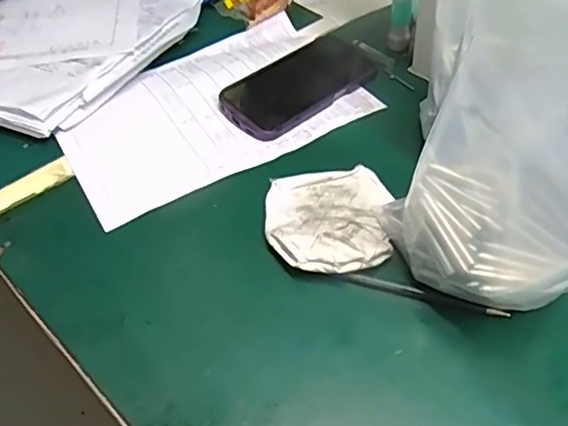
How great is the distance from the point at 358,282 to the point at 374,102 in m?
0.243

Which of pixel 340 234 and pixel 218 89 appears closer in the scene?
pixel 340 234

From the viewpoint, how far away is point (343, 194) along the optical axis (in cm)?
49.2

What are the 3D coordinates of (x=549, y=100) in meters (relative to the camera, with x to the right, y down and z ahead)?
(0.133, -0.056, 0.278)

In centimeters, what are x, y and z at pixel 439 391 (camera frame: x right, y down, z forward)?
(10.1, 11.6, 36.5)

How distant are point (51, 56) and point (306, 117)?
30.7 cm

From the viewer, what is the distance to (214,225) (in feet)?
1.571

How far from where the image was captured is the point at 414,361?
15.05 inches

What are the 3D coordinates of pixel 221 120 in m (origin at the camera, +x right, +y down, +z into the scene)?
(-0.062, -0.092, 0.569)

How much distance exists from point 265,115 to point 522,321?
305 mm

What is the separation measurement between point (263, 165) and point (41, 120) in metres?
0.222

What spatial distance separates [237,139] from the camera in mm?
557

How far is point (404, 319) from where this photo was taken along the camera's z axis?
0.406 meters

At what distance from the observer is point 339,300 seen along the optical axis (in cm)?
42.0

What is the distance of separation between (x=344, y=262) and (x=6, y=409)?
1730 mm

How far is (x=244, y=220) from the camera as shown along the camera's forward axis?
0.477m

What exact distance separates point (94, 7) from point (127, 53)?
14.0cm

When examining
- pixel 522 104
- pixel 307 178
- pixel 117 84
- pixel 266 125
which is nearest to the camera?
pixel 522 104

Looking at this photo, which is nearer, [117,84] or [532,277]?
[532,277]

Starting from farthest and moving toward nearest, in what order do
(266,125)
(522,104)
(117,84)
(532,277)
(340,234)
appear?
1. (117,84)
2. (266,125)
3. (340,234)
4. (532,277)
5. (522,104)

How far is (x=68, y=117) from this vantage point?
577 millimetres

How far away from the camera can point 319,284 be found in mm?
429

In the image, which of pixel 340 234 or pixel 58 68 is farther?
pixel 58 68
